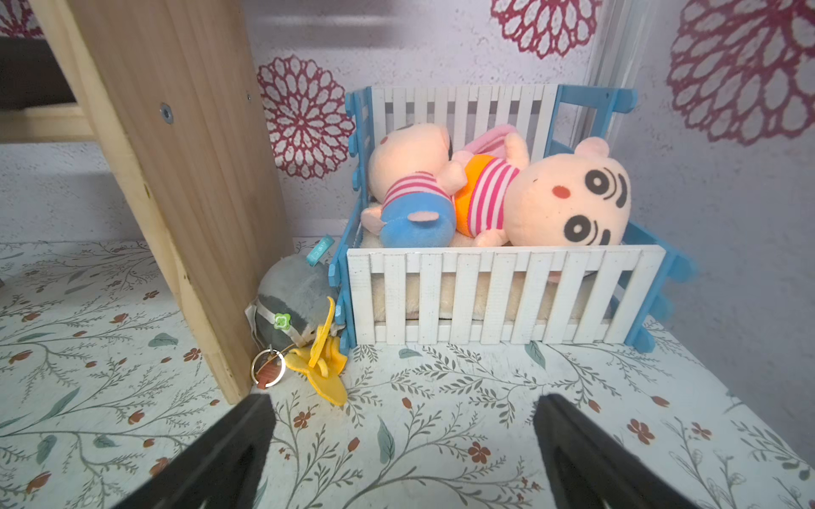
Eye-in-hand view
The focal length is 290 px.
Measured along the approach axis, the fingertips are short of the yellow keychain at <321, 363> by 10.8 cm.
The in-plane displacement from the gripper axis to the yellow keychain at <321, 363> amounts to 7.0 cm left and 9.5 cm down.
